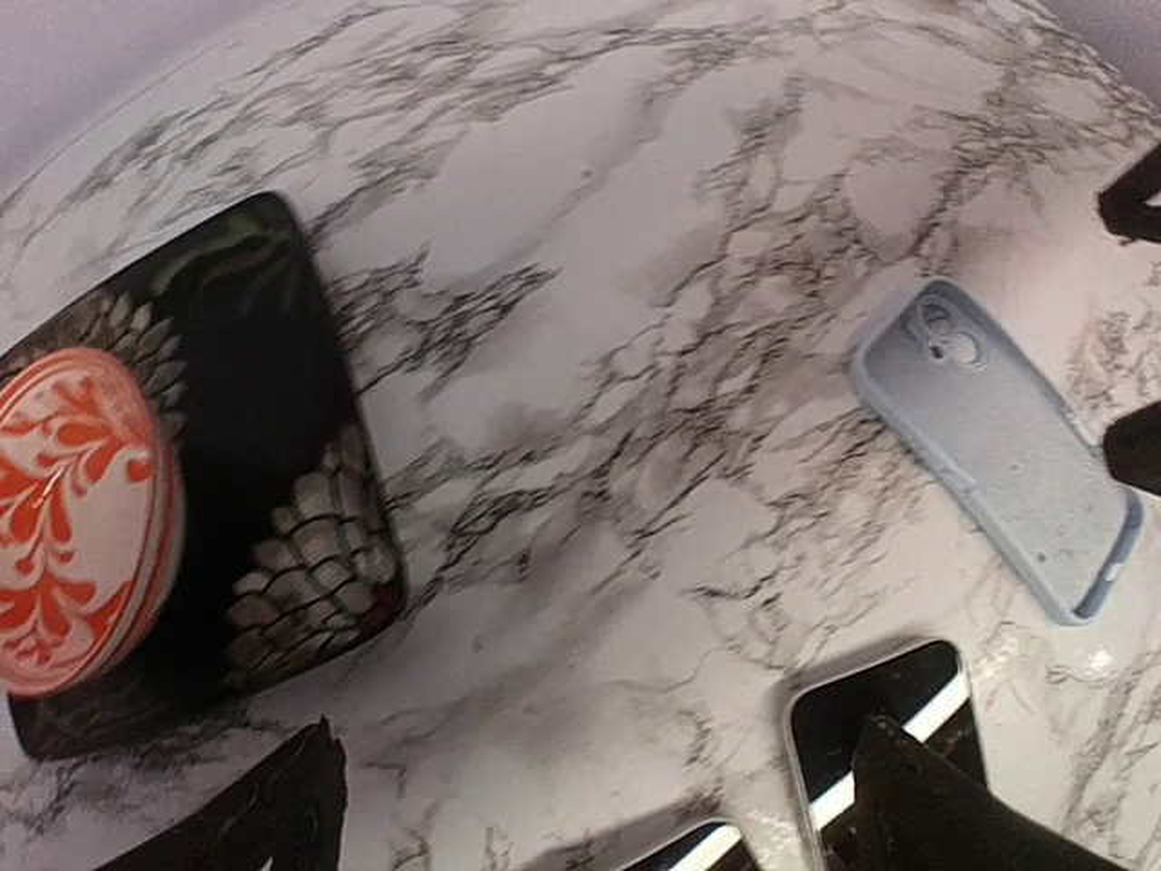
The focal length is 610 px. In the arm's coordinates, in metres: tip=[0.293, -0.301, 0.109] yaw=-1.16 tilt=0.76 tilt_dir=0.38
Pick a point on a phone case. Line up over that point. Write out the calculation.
Phone case: at (940, 371)
Where the gripper would land: (590, 711)
Offset right in the picture ≈ 0.145 m
Offset up in the picture ≈ 0.121 m
Picture right, in the arm's axes = (cos(yaw), sin(yaw)) = (cos(-1.16), sin(-1.16)) = (0.399, -0.917)
Picture up, in the arm's axes = (-sin(yaw), cos(yaw)) = (0.917, 0.399)
Move = offset right · picture right + offset up · picture up = 0.145 · (0.399, -0.917) + 0.121 · (0.917, 0.399) = (0.169, -0.085) m
Goal = tip + move = (0.293, -0.301) + (0.169, -0.085) = (0.462, -0.386) m
Distance to move = √(0.169² + (-0.085)²) = 0.189 m
Lined up before moving (within 0.02 m)? 0.189 ≥ 0.02, so no
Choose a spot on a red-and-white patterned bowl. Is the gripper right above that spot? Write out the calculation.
Red-and-white patterned bowl: at (91, 479)
Where the gripper would land: (590, 711)
Offset right in the picture ≈ -0.138 m
Offset up in the picture ≈ 0.056 m
Picture right, in the arm's axes = (cos(yaw), sin(yaw)) = (cos(-1.16), sin(-1.16)) = (0.399, -0.917)
Picture up, in the arm's axes = (-sin(yaw), cos(yaw)) = (0.917, 0.399)
Move = offset right · picture right + offset up · picture up = -0.138 · (0.399, -0.917) + 0.056 · (0.917, 0.399) = (-0.004, 0.149) m
Goal = tip + move = (0.293, -0.301) + (-0.004, 0.149) = (0.289, -0.152) m
Distance to move = √((-0.004)² + 0.149²) = 0.149 m
Lined up (within 0.02 m)? 0.149 ≥ 0.02, so no
